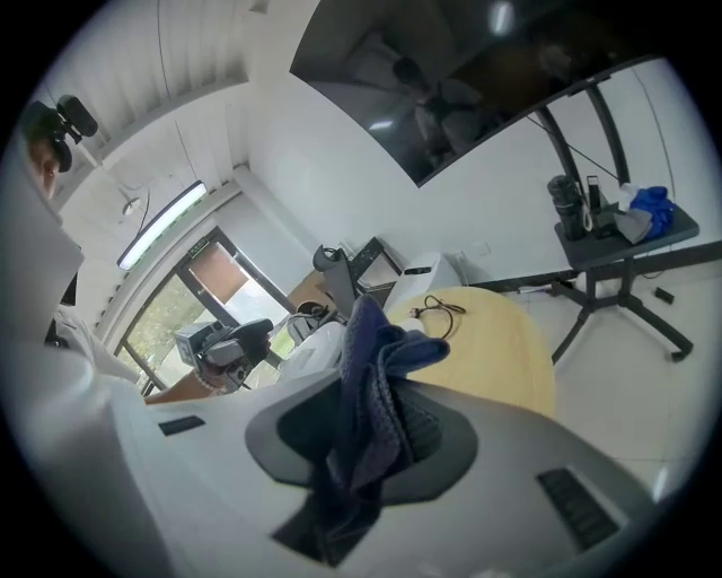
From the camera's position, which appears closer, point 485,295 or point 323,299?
point 485,295

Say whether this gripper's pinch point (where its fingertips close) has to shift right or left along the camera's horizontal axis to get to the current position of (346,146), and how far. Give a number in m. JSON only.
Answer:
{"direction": "left", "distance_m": 0.103}

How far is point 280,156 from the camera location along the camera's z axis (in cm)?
138.1

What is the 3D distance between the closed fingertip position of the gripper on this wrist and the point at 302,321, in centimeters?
100.6

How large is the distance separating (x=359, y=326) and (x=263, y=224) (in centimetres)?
276.8

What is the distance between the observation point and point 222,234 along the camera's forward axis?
2.159m

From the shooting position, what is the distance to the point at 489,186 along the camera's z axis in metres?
0.680

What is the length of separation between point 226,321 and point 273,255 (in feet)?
4.042

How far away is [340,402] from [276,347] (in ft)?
9.432

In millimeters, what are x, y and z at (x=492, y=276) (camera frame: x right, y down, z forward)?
(912, -68, 1026)

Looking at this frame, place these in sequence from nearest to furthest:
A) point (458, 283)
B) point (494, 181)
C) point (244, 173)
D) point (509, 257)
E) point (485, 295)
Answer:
point (485, 295)
point (494, 181)
point (509, 257)
point (458, 283)
point (244, 173)

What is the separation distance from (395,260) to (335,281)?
616mm

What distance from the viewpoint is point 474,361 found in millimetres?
266

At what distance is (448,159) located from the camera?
40.0cm

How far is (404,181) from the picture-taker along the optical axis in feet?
3.147

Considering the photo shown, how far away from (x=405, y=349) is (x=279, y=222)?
2481 millimetres

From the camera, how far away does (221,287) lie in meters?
2.131

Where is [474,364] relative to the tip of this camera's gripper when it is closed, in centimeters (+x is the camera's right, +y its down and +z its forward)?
(21.2, 9.1, 15.6)

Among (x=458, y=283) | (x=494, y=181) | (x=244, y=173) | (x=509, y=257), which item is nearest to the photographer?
(x=494, y=181)

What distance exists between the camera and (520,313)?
255 mm

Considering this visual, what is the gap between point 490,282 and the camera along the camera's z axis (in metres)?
1.072

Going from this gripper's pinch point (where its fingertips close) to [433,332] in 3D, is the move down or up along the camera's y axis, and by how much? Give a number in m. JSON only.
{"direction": "down", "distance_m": 0.063}

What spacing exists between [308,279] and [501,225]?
2297 millimetres

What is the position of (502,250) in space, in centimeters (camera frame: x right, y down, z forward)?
(85.8, -21.9, 86.0)

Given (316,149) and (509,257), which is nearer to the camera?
(509,257)

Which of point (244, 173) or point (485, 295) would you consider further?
point (244, 173)

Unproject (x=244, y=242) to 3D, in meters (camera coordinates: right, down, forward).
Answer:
(-1.717, -0.630, 2.127)
